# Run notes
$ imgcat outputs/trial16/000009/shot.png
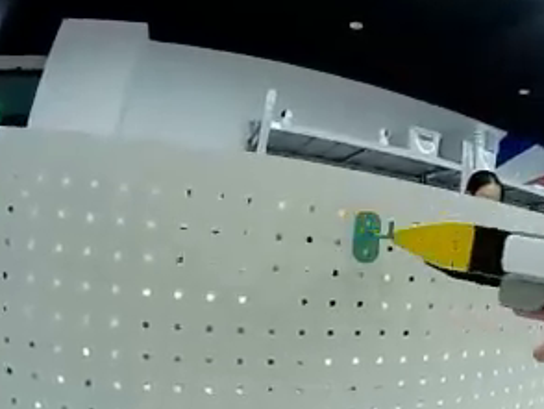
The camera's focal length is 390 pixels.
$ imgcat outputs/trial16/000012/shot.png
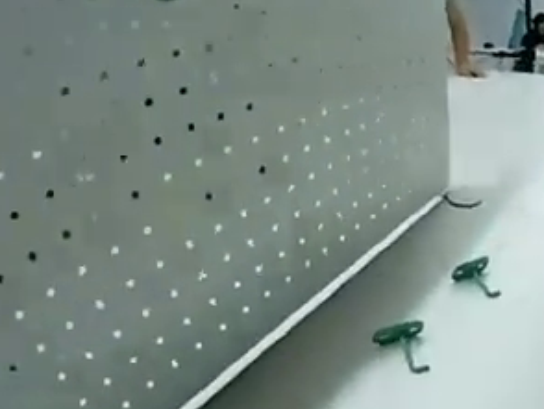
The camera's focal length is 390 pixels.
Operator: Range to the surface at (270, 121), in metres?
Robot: 0.304 m
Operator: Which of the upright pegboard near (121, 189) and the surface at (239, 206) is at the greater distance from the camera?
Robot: the surface at (239, 206)
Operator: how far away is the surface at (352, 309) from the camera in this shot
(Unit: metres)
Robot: 0.359 m
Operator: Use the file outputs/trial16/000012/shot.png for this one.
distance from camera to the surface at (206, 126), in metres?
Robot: 0.268 m
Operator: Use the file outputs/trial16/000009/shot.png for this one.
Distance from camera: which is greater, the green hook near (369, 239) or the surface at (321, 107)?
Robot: the surface at (321, 107)
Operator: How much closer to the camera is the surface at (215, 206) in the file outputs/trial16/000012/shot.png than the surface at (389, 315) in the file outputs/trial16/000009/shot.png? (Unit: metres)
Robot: 0.044 m
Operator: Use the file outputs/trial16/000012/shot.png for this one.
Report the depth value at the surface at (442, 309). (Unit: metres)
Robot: 0.325 m
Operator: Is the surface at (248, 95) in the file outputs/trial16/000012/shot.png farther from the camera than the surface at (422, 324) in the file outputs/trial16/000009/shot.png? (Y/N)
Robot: N
